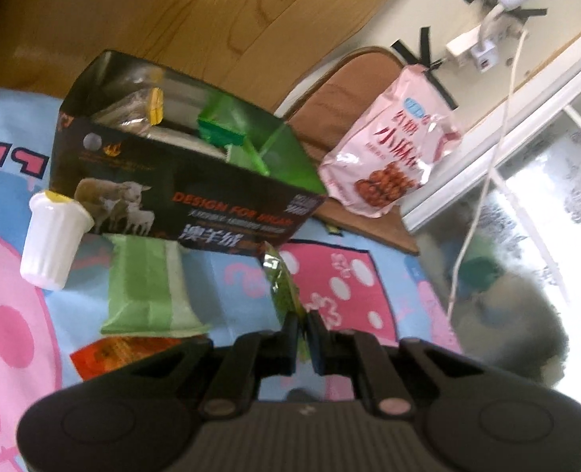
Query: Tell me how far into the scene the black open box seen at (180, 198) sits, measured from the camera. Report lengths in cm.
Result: 18 centimeters.
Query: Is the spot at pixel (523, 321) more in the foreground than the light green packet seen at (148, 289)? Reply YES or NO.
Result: NO.
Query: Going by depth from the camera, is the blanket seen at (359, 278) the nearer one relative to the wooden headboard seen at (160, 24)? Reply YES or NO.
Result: NO.
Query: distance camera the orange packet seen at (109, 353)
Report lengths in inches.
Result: 5 inches.
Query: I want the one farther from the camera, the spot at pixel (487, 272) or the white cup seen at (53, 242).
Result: The spot at pixel (487, 272).
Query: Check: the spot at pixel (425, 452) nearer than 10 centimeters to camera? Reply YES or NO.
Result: YES.
